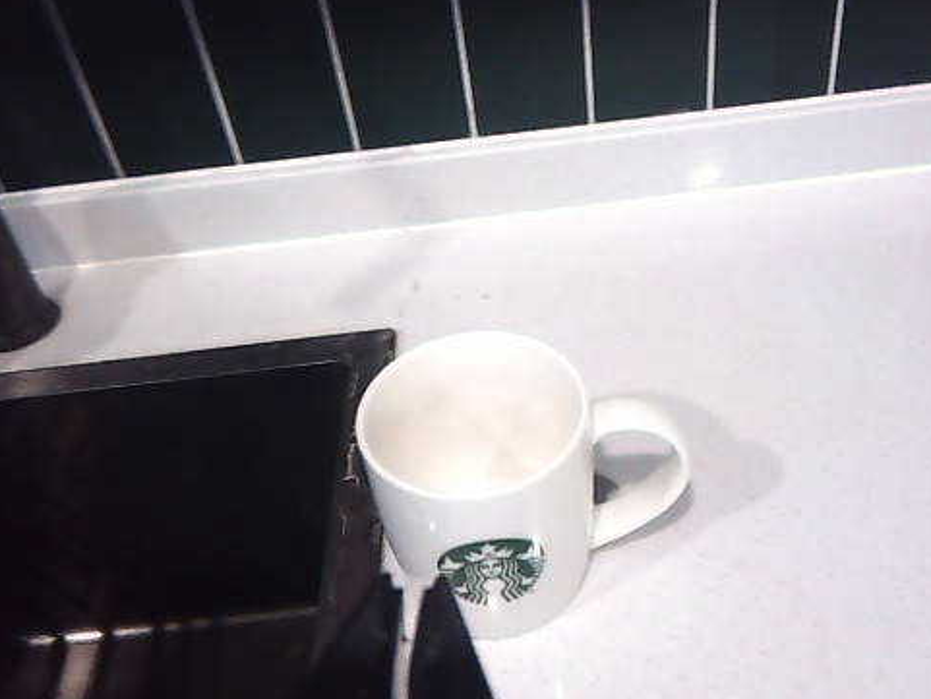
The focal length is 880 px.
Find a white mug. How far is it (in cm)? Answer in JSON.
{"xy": [480, 426], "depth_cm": 37.1}
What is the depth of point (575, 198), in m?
0.588
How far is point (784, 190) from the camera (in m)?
0.589
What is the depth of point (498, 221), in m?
0.593
